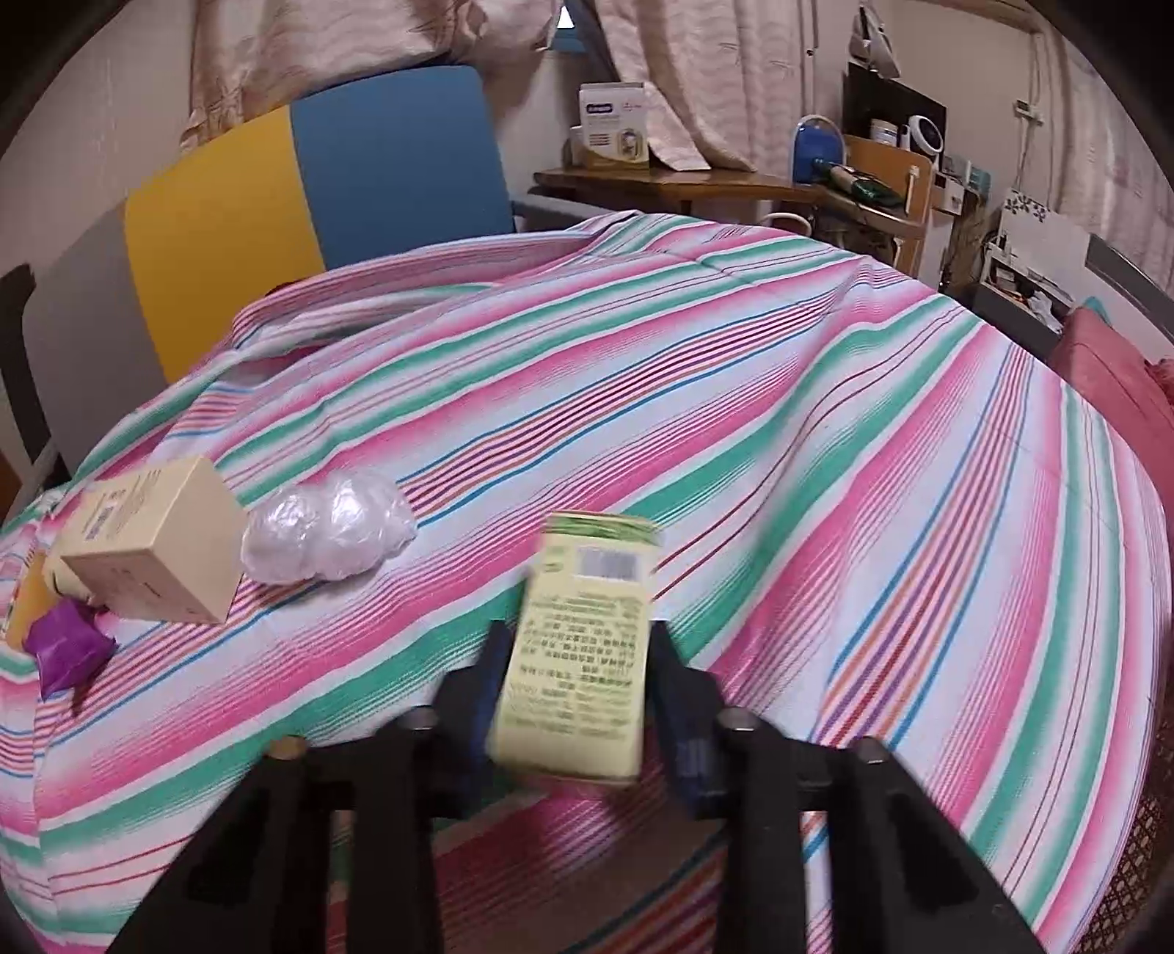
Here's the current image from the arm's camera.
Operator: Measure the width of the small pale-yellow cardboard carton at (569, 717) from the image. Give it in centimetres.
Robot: 3.1 centimetres.
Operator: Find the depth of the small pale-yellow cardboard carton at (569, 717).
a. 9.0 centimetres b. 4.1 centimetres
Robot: a.
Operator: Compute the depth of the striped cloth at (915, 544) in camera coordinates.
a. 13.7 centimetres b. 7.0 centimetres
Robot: a.
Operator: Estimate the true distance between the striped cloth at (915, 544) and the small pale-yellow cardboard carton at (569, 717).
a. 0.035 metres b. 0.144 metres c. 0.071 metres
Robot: b.
